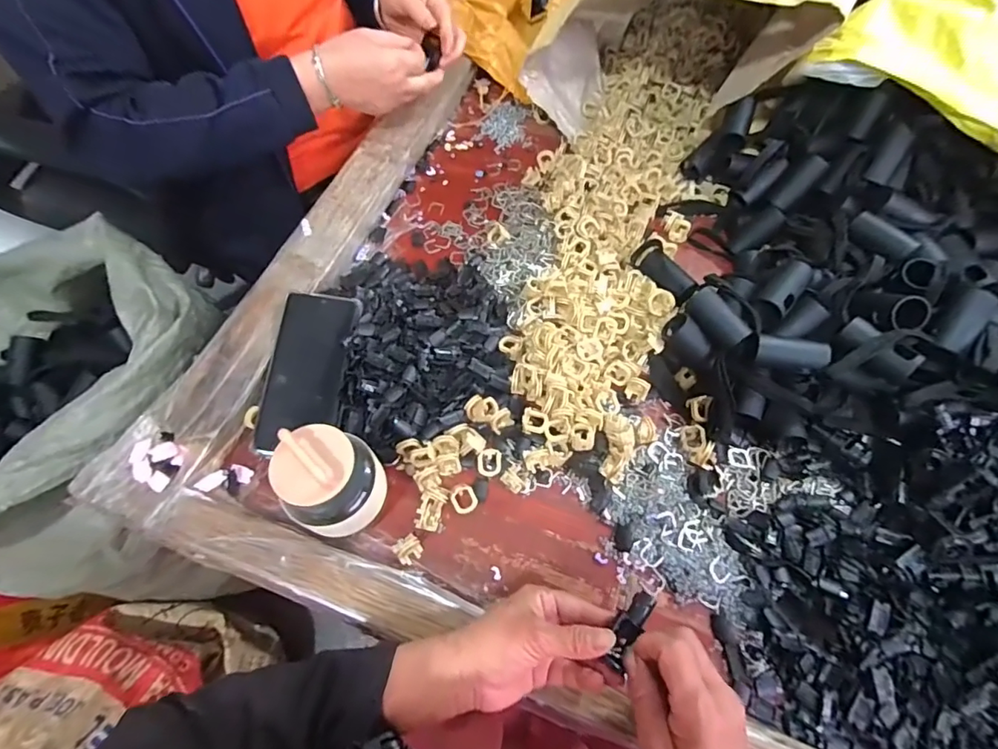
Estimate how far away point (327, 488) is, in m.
0.35
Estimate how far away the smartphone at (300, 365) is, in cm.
47.5
